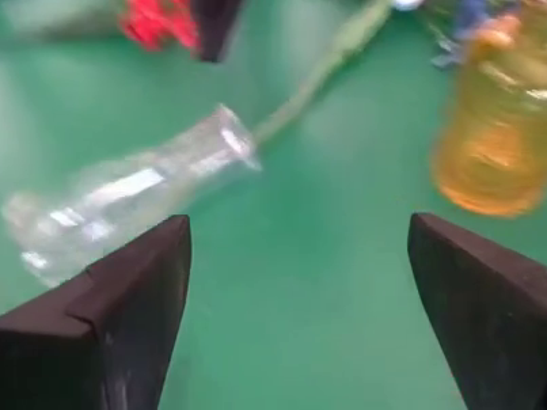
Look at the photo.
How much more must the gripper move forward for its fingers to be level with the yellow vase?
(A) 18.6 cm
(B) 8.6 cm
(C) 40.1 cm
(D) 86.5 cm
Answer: B
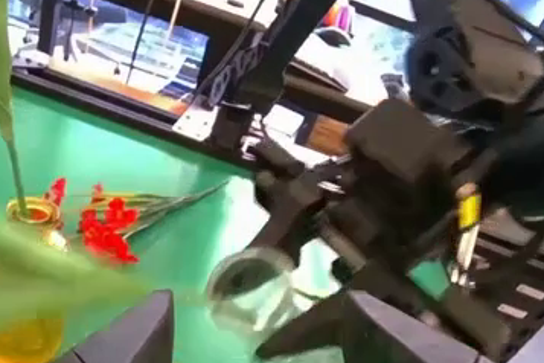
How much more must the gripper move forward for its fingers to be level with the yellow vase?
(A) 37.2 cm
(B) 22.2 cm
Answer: B
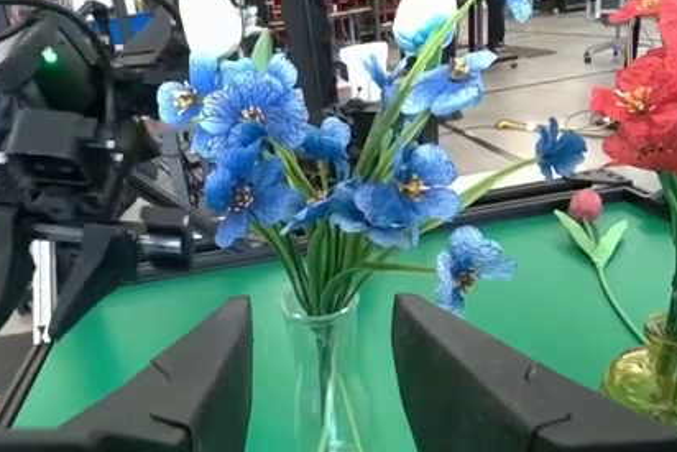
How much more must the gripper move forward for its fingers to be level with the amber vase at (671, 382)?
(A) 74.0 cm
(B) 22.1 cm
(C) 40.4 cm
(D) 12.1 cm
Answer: D
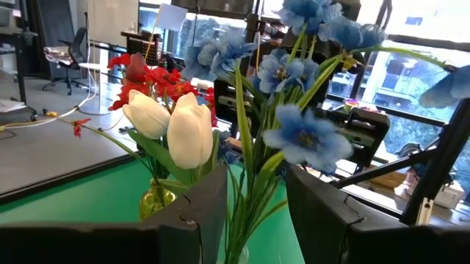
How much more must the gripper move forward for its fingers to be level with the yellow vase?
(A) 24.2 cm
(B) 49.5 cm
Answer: A
